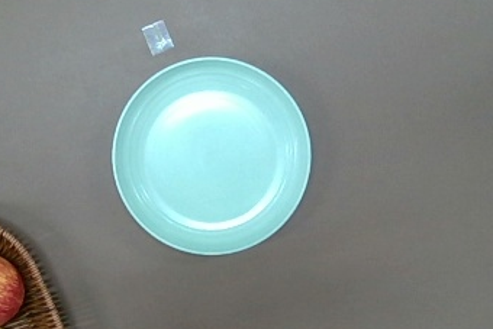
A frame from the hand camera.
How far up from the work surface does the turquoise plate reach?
0.8 inches
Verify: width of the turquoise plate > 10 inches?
no
